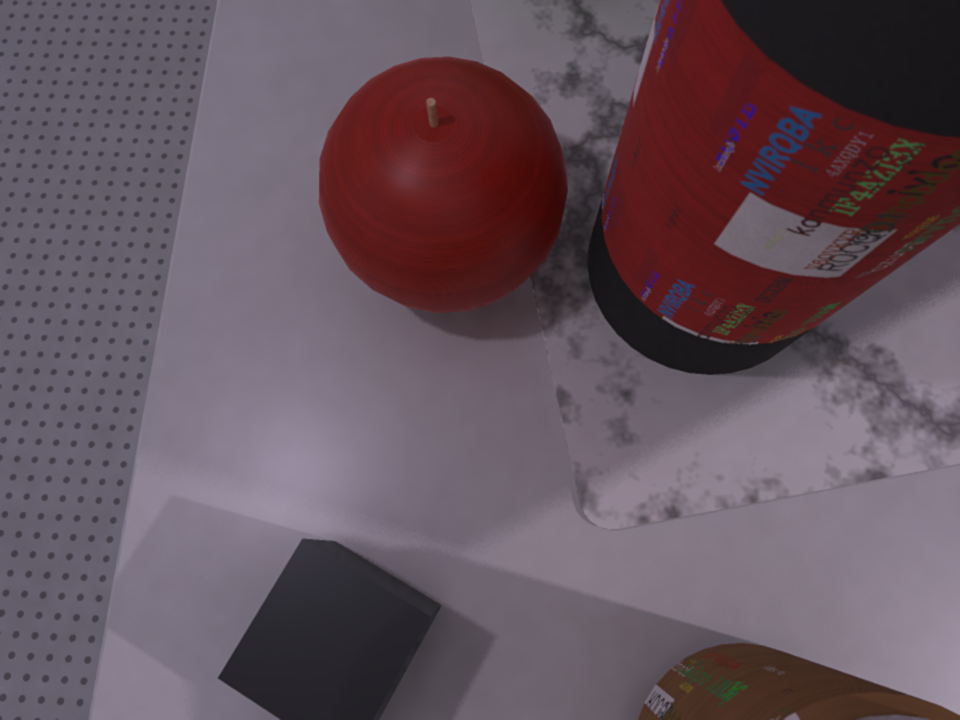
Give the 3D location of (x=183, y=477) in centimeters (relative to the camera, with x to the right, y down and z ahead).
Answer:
(-10.8, 4.3, 26.0)

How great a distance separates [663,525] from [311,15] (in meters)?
0.258

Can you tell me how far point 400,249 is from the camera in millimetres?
211

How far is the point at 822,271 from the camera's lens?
0.167 meters

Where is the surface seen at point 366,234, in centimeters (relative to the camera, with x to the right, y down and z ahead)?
(-3.4, -3.8, 21.4)

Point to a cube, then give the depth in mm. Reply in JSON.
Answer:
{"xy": [330, 637], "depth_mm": 203}

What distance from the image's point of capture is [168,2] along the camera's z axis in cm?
109.0

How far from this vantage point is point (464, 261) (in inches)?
8.41

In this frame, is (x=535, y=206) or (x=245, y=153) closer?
(x=535, y=206)

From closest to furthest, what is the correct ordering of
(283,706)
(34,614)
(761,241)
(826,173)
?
(826,173), (761,241), (283,706), (34,614)

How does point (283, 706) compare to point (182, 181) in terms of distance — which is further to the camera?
point (182, 181)

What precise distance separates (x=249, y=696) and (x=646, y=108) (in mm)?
188

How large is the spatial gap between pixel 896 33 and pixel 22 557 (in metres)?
1.037

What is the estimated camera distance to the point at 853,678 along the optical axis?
6.74 inches

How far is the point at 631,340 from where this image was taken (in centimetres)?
26.1

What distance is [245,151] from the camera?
0.295 meters

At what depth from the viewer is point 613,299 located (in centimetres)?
24.9

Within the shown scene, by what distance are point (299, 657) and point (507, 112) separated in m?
0.169
